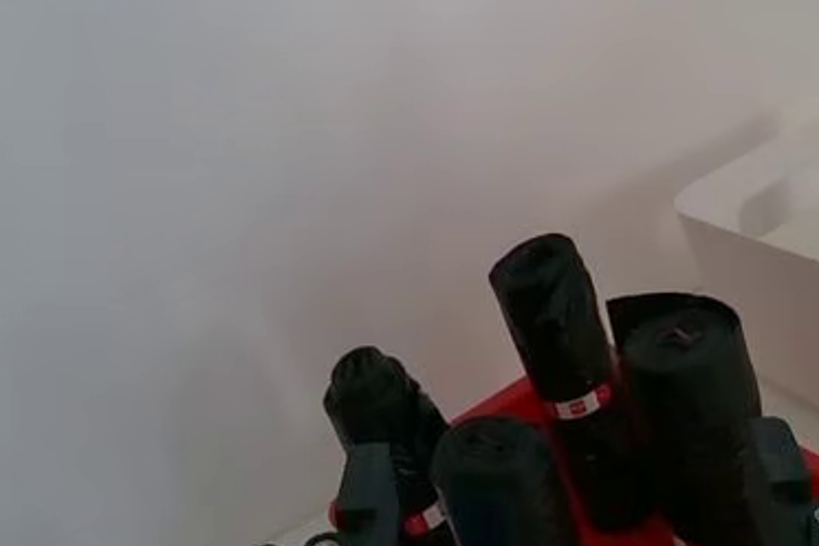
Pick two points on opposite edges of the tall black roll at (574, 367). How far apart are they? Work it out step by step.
Physical size ≈ 15.6 cm
Endpoints: (526, 243), (635, 522)
Size in pixels = sqrt((635 - 526)^2 + (522 - 243)^2) = 300 px
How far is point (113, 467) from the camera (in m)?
0.475
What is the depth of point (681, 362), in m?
0.303
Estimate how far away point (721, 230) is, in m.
0.491
